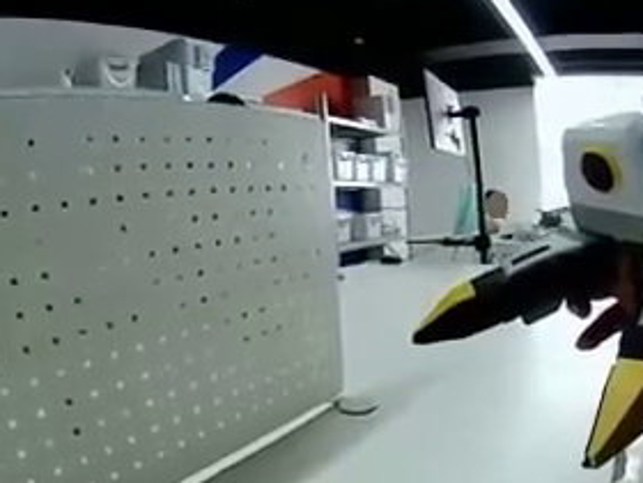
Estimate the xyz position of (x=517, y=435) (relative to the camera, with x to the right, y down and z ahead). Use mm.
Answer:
(222, 203, 475)

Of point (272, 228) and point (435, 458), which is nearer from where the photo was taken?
point (435, 458)

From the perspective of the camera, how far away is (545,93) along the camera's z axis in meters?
5.376

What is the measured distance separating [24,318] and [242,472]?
0.879ft

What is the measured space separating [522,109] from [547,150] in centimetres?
62.9

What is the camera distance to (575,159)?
0.235 m

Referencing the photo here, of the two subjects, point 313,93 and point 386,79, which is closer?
point 313,93

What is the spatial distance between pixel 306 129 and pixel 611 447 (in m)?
0.493

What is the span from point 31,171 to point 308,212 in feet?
1.076

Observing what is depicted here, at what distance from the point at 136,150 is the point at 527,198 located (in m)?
5.690

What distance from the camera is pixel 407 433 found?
0.508 metres

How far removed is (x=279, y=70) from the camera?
4.487 metres

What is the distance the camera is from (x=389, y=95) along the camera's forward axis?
5464mm

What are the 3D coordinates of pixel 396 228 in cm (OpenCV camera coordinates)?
(78.0, -14.7, 509.6)

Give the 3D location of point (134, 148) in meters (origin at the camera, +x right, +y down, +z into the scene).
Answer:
(-0.157, -0.086, 0.392)

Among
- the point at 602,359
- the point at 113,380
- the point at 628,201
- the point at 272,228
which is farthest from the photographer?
the point at 602,359

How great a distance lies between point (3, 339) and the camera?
29.2cm

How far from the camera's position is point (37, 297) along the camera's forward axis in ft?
1.041

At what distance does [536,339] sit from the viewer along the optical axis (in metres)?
0.834

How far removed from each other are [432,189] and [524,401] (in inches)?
207.82

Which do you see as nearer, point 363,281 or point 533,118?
point 363,281

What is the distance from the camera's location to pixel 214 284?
0.458 meters

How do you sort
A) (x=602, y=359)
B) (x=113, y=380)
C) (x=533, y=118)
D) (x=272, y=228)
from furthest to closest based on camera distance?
1. (x=533, y=118)
2. (x=602, y=359)
3. (x=272, y=228)
4. (x=113, y=380)
